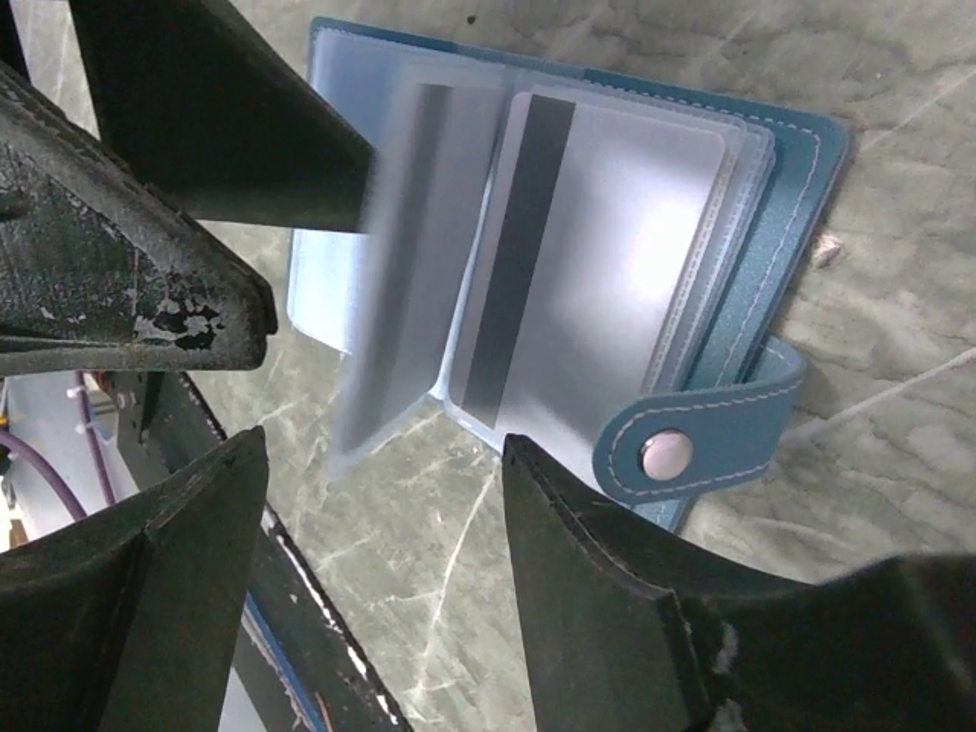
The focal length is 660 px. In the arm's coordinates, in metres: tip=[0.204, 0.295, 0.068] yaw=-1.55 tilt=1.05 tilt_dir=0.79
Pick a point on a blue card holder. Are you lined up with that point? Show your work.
Blue card holder: at (683, 443)
Spot straight below the gripper: (517, 411)
Offset right in the image ≈ 0.063 m
Offset up in the image ≈ 0.014 m (measured parallel to the ground, though from here the point appears below the landing spot)
Image right, in the arm's axes = (cos(yaw), sin(yaw)) = (cos(-1.55), sin(-1.55)) = (0.021, -1.000)
Image up, in the arm's axes = (-sin(yaw), cos(yaw)) = (1.000, 0.021)
Move = offset right · image right + offset up · image up = 0.063 · (0.021, -1.000) + 0.014 · (1.000, 0.021) = (0.015, -0.063) m
Goal = tip + move = (0.204, 0.295) + (0.015, -0.063) = (0.219, 0.232) m
Distance to move = √(0.015² + (-0.063)²) = 0.065 m
Lined up (within 0.02 m)? 0.065 ≥ 0.02, so no
